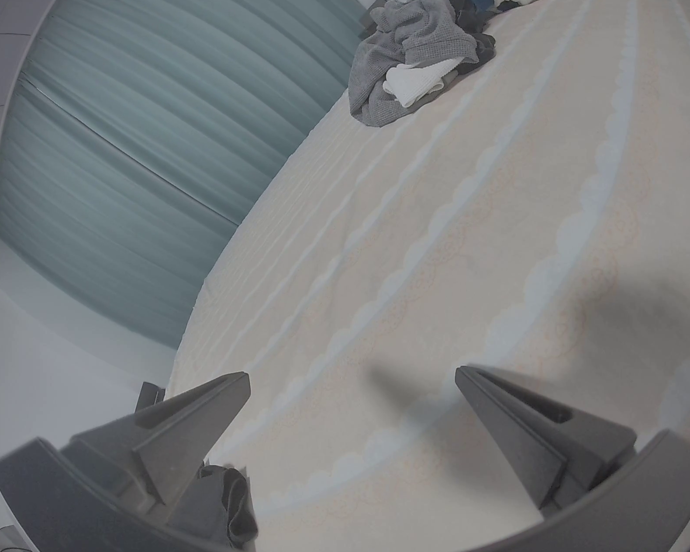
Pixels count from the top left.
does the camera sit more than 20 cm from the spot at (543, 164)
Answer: No
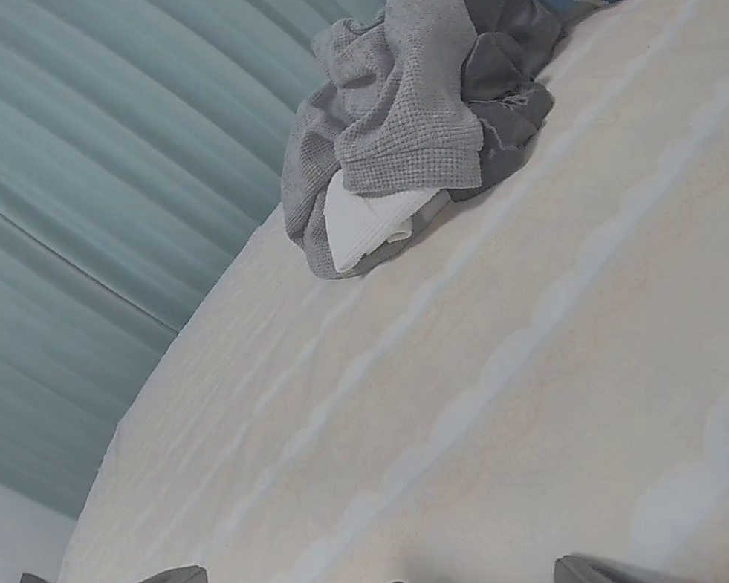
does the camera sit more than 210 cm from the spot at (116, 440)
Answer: No
